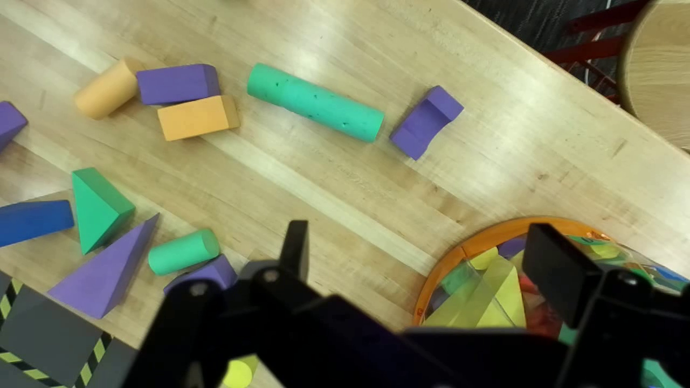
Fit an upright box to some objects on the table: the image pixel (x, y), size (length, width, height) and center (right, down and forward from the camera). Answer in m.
- purple rectangular block: [173, 85], [0.085, 0.039, 0.033], [-0.187, -0.125, 0.458] m
- green triangular block: [101, 209], [0.100, 0.059, 0.036], [-0.289, 0.019, 0.486] m
- purple triangular block: [99, 285], [0.162, 0.063, 0.039], [-0.280, 0.094, 0.498] m

